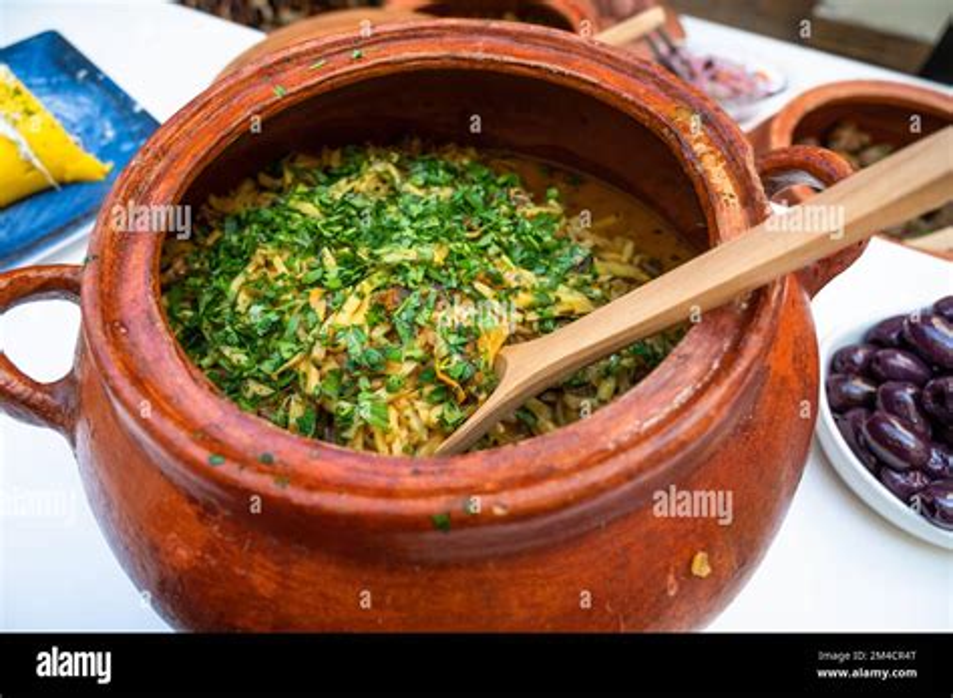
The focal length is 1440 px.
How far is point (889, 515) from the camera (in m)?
0.730
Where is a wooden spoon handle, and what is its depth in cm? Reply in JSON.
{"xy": [634, 27], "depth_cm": 98.8}
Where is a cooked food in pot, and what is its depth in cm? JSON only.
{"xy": [409, 290], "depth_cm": 63.3}
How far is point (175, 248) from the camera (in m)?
0.677
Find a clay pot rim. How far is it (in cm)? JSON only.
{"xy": [415, 479], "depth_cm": 52.7}
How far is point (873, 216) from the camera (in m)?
0.507
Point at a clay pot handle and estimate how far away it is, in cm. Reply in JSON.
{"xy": [813, 178], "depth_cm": 65.2}
